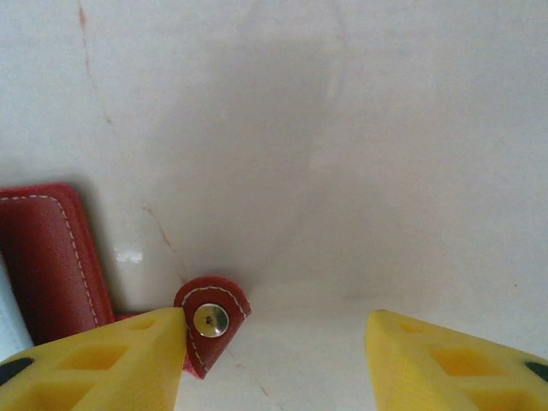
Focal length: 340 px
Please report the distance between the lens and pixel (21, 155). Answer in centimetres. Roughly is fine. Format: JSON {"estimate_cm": 9}
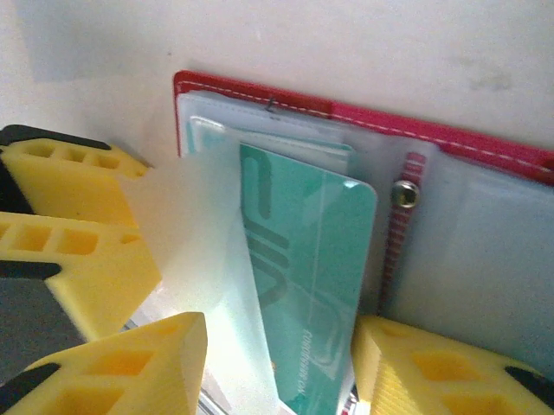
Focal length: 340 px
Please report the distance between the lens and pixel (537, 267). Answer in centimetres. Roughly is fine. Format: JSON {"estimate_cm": 7}
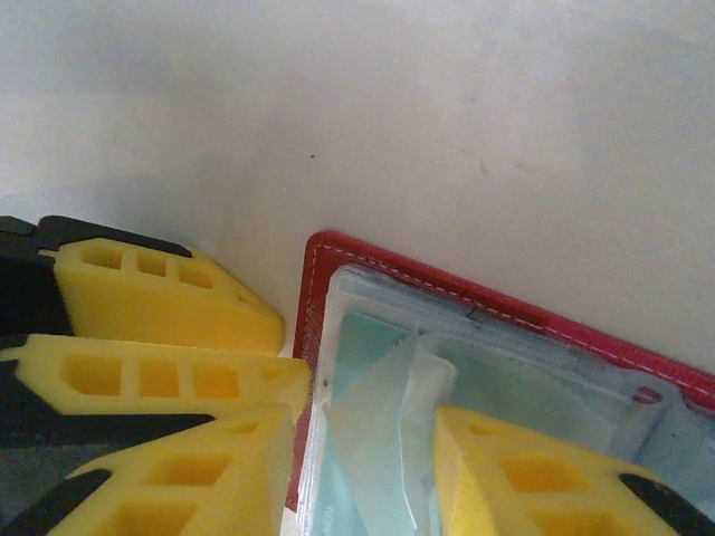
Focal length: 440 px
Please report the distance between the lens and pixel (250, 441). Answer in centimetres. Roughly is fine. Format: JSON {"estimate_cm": 7}
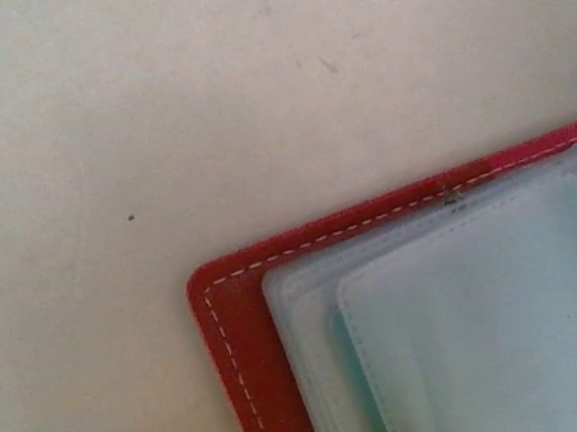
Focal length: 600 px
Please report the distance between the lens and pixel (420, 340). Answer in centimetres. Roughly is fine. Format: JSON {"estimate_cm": 9}
